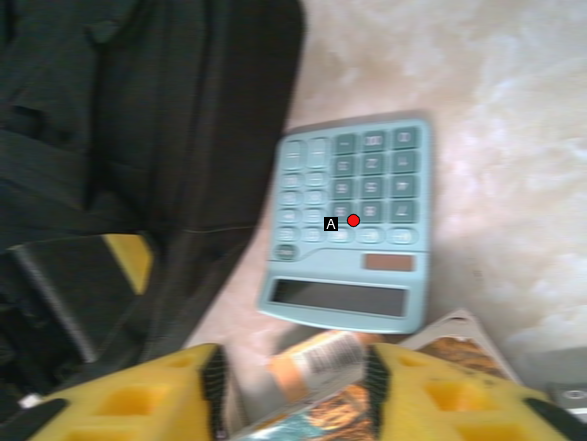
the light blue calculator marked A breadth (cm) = 11.7
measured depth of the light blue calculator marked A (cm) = 25.5
